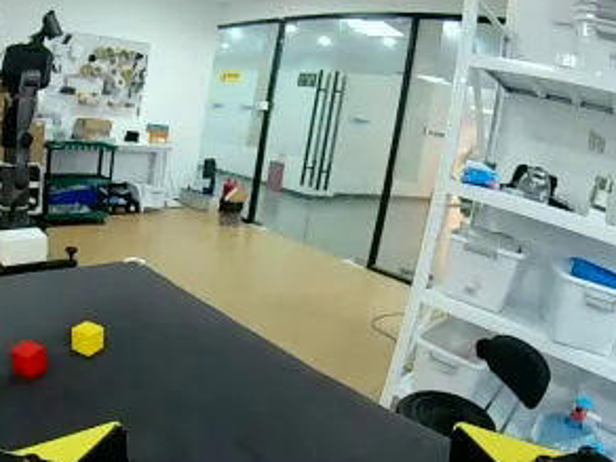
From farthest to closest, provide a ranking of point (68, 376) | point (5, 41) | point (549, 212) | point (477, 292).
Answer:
1. point (5, 41)
2. point (477, 292)
3. point (549, 212)
4. point (68, 376)

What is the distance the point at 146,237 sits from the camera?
361.0 cm

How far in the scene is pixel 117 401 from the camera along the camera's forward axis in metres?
0.415

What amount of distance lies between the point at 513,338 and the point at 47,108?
4241 millimetres

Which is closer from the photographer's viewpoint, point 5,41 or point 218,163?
point 5,41

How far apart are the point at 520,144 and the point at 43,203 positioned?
12.010ft

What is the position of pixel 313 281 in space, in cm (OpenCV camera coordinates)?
(3.8, 37.2, 327.0)

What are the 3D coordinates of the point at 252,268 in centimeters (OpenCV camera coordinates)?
(-41.4, 27.9, 328.1)

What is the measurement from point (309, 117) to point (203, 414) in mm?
3905

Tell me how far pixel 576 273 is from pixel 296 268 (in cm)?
234.4

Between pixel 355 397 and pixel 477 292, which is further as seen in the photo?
pixel 477 292

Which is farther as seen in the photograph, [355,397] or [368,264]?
[368,264]

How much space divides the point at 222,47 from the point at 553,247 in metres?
4.382

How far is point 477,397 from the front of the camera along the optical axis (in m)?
1.438

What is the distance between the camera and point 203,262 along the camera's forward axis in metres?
3.249

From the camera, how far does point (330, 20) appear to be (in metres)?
3.890

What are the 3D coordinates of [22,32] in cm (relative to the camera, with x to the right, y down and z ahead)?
(-273.4, -200.5, 337.1)

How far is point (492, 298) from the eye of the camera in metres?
1.457

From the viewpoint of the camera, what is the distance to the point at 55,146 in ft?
11.828

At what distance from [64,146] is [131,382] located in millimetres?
3933

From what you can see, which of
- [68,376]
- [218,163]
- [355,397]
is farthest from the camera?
[218,163]

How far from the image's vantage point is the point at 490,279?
1.450 meters

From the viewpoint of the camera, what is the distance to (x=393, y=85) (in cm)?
354.0
